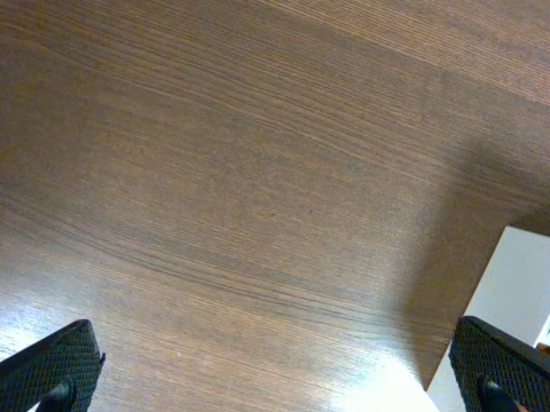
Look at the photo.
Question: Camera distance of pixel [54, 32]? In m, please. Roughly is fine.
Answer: It's about 0.33 metres away.

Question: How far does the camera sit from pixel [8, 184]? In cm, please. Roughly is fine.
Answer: 35 centimetres or so.

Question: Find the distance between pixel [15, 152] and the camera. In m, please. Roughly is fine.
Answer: 0.35 metres, roughly.

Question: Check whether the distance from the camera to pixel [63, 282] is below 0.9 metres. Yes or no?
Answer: Yes

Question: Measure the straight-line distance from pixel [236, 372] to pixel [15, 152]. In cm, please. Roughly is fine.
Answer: approx 30 centimetres

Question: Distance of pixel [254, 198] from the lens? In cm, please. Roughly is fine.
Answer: I'd say 36 centimetres.

